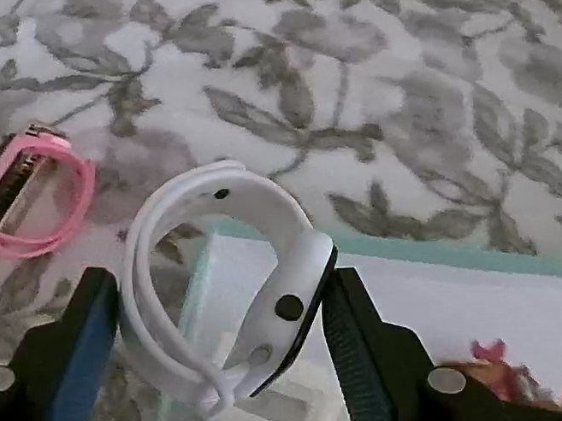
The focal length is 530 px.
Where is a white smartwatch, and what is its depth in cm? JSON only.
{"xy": [278, 320], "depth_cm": 10.5}
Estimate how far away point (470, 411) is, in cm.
6.5
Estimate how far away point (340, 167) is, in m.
0.264
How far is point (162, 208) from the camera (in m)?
0.123
